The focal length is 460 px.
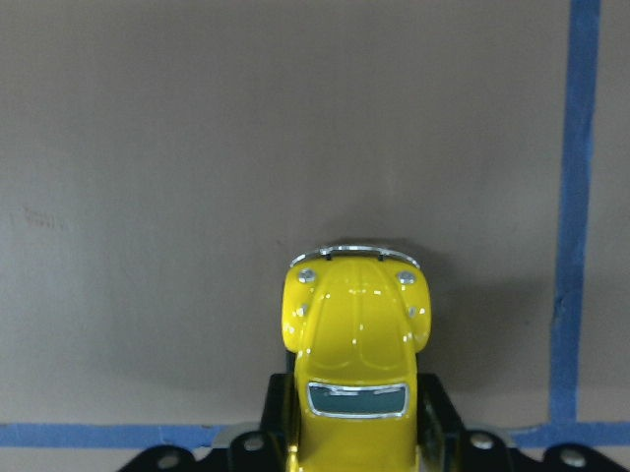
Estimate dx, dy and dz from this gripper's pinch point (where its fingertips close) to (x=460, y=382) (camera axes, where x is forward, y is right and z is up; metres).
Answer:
(0.006, 0.040, 0.005)

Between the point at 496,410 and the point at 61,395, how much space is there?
0.161m

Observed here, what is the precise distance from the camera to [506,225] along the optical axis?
15.9cm

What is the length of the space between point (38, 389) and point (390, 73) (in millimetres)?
171

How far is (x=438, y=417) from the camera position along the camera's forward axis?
0.127m

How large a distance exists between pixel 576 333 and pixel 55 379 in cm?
19.1

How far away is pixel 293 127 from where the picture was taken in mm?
156

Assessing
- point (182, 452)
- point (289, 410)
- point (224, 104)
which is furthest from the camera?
point (224, 104)

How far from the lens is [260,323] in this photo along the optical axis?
0.539 ft

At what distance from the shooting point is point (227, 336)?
165 millimetres

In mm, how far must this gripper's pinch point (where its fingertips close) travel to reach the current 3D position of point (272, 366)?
32

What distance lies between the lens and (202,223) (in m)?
0.160

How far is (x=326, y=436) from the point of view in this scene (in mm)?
130

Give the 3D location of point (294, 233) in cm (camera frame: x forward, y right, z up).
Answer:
(16.0, -0.9, 0.1)

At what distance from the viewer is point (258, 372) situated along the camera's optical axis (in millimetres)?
167

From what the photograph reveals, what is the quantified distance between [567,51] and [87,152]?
16.7 centimetres

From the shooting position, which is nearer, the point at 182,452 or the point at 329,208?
the point at 182,452

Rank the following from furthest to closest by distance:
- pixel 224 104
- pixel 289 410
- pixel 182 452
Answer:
pixel 224 104
pixel 289 410
pixel 182 452

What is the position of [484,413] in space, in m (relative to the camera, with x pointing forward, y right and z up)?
(0.168, 0.061, -0.066)

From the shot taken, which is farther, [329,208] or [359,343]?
[329,208]

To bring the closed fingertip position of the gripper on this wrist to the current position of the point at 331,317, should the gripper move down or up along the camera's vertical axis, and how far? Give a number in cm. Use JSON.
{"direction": "up", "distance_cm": 3.3}

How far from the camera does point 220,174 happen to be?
0.158m

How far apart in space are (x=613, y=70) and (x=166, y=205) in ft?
0.522

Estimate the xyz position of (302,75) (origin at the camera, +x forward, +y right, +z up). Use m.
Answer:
(0.153, -0.006, 0.054)

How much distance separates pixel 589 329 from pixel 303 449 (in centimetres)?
11.0

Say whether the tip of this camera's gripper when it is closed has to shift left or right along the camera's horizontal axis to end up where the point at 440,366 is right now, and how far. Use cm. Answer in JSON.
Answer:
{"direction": "right", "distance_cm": 3.2}
